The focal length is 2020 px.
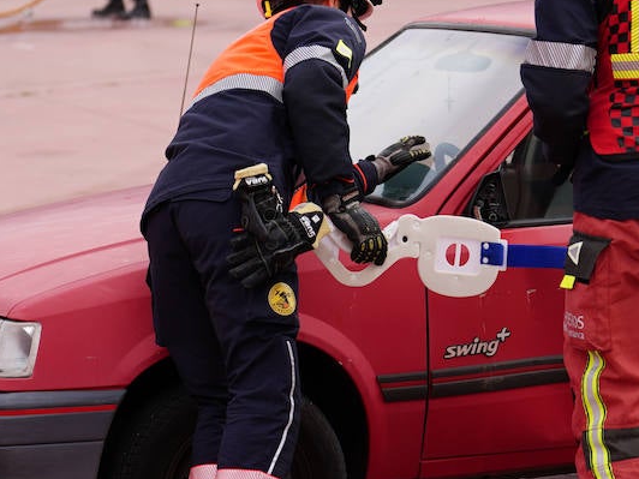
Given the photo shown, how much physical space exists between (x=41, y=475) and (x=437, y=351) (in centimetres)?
108

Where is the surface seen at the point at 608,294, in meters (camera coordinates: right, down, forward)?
(0.68, 0.13, 4.73)

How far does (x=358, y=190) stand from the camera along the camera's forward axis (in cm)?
522

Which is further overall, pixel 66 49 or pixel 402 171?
pixel 66 49

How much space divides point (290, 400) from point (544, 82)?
1045 millimetres

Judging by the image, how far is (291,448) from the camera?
5088 millimetres

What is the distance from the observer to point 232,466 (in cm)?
501

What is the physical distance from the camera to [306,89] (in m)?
5.12

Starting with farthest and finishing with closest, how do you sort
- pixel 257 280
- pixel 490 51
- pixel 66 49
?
pixel 66 49 → pixel 490 51 → pixel 257 280

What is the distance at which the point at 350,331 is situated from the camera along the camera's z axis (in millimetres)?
5371

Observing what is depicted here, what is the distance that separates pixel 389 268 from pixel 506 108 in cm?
58

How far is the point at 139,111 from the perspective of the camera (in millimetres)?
14279

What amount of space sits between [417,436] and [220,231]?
86cm

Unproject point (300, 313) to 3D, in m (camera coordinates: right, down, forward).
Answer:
(-0.05, 0.20, 5.36)

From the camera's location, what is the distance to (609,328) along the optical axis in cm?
472

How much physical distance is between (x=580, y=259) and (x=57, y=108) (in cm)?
1011

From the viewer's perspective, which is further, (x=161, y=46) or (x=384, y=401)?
(x=161, y=46)

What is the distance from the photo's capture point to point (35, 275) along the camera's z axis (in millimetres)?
5357

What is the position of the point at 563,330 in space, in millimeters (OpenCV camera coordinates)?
(624, 234, 5143)

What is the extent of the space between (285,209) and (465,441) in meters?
0.82

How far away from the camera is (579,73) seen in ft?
15.3

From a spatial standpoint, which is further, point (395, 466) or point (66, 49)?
point (66, 49)

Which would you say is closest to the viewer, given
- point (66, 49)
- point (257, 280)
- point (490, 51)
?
point (257, 280)
